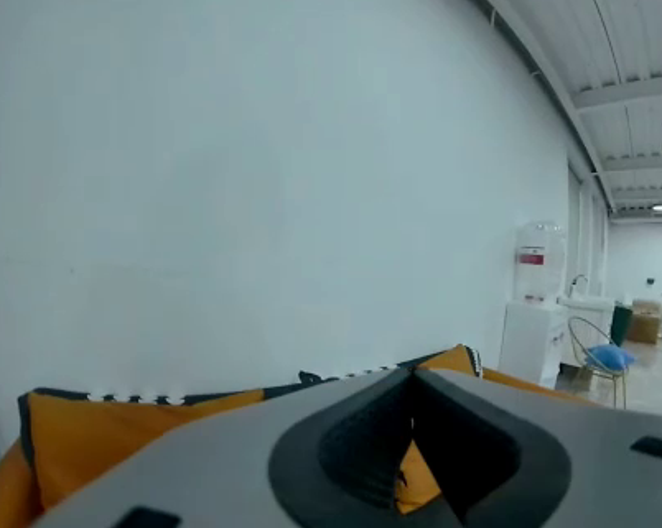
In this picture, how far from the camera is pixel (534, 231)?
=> 1.083 m.
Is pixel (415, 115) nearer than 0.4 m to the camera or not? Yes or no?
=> No.
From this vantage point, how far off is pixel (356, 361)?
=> 0.776 m.
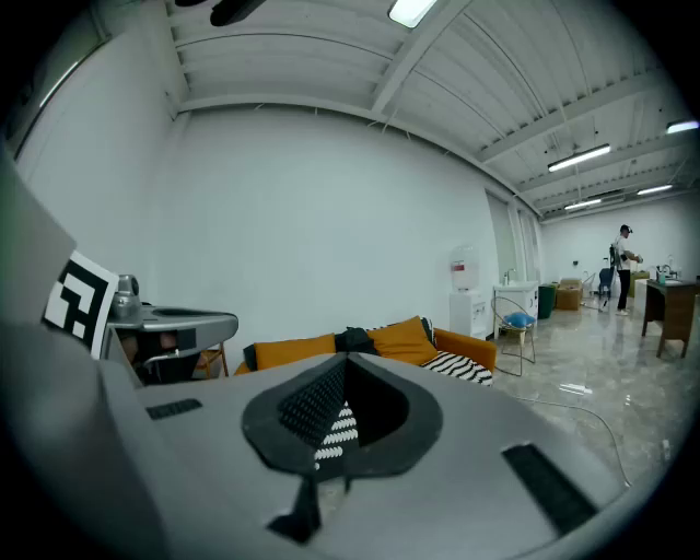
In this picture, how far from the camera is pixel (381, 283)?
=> 1.361 m.
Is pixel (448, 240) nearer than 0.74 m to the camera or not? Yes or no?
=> No.
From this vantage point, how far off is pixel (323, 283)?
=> 1.203 m.
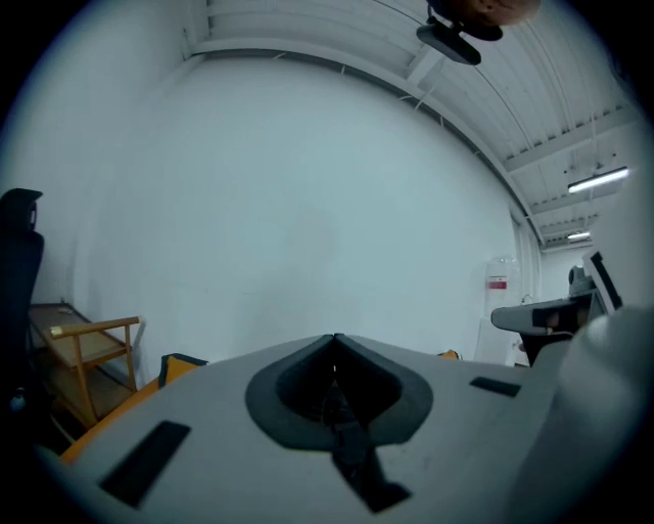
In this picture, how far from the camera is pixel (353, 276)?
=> 0.629 m.
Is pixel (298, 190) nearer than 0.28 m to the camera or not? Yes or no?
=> No.
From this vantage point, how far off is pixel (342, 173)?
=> 0.675 m.
